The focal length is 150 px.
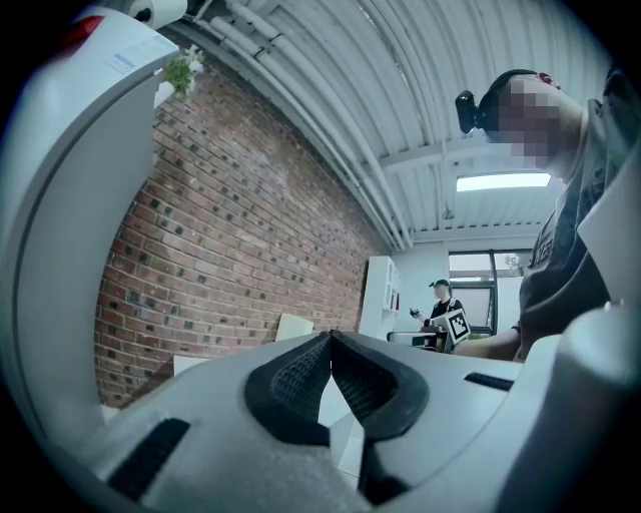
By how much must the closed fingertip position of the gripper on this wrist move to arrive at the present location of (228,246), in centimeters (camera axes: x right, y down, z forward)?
(-51.4, -10.8, 62.0)

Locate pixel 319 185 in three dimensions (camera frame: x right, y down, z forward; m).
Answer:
(-0.036, -0.661, 1.323)

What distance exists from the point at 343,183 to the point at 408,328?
256.5 cm

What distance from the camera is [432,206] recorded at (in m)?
2.113

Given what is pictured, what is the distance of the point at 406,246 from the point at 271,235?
2.653 metres

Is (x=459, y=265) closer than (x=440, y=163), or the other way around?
(x=440, y=163)

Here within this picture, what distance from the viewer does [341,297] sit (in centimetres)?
153.2

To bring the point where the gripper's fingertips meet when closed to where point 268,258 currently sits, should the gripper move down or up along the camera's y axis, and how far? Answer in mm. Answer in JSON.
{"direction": "up", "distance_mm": 48}

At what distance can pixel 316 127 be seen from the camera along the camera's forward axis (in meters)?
1.031

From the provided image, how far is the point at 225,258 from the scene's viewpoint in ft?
2.351

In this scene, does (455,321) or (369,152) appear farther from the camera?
(369,152)

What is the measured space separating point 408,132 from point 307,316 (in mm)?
2053

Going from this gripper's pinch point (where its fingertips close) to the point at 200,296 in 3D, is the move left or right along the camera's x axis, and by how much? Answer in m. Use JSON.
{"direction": "left", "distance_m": 0.606}

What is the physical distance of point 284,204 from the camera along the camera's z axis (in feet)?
3.346

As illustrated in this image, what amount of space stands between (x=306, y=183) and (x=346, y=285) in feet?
3.531

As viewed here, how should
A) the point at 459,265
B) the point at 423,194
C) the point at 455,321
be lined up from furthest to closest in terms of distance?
the point at 459,265, the point at 423,194, the point at 455,321

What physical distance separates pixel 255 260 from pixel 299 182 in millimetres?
707

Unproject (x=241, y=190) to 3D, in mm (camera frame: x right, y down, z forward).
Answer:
(-477, -387, 779)

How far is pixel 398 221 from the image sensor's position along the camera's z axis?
7.315 ft

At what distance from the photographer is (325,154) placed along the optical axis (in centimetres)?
137.6

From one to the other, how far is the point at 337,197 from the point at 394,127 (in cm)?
98.5

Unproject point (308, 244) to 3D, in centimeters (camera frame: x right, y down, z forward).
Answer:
(-11.8, -9.7, 119.6)

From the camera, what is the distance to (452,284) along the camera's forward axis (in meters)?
2.369

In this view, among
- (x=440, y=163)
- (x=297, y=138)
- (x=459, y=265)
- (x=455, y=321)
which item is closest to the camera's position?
(x=455, y=321)

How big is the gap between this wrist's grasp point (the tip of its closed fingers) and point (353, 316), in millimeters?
1770

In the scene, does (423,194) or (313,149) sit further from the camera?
(423,194)

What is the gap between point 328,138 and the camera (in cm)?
115.5
